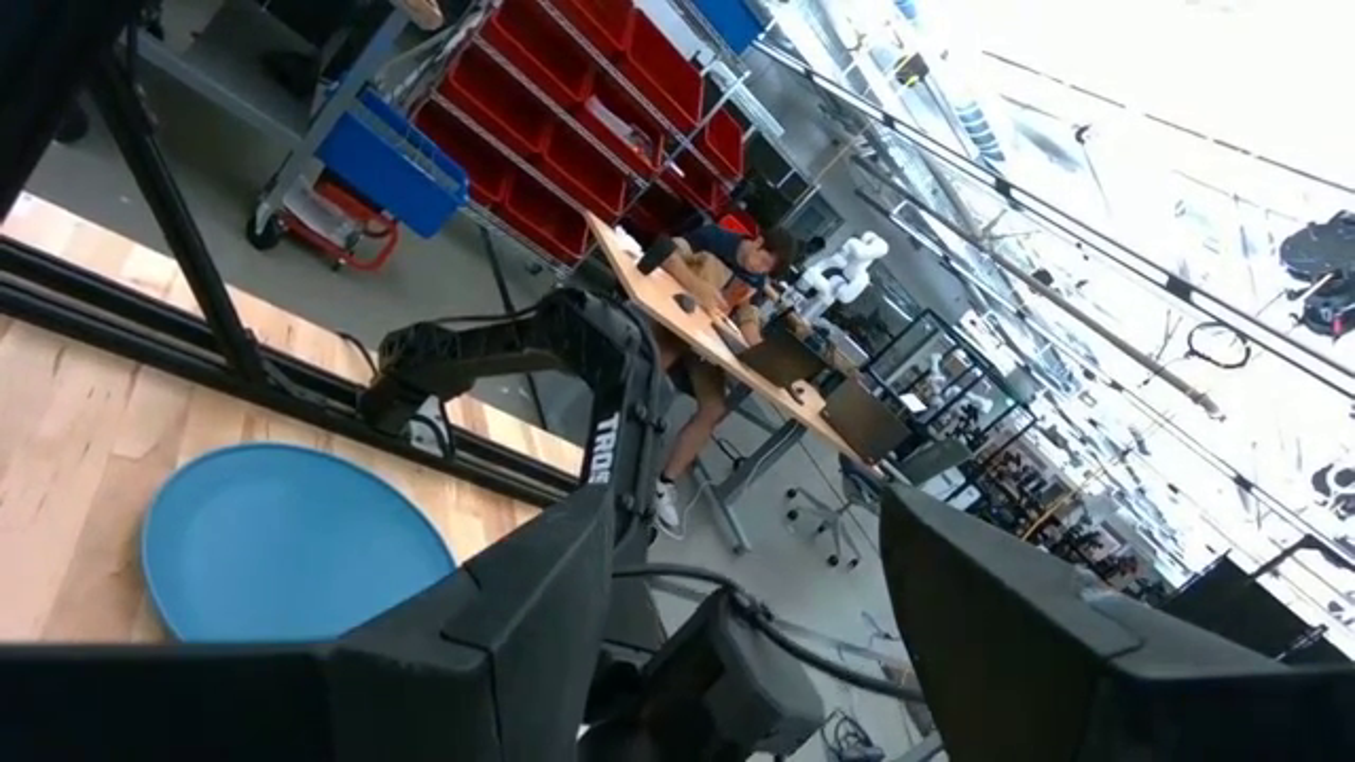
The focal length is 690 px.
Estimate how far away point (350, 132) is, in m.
2.27
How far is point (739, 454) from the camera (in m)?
4.15
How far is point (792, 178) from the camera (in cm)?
542.7
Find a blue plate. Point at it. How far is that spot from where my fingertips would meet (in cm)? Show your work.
Where the fingertips would meet: at (747, 499), depth ≈ 10.9 cm
Blue plate: at (288, 547), depth ≈ 56.6 cm
Ahead = object depth − fingertip depth = 56.6 − 10.9 = 45.7 cm
Right of the fingertips ≈ -33.6 cm
Down from the fingertips ≈ 11.8 cm
Distance = √(ahead² + right² + down²) = √(45.7² + (-33.6)² + 11.8²) = 57.9 cm
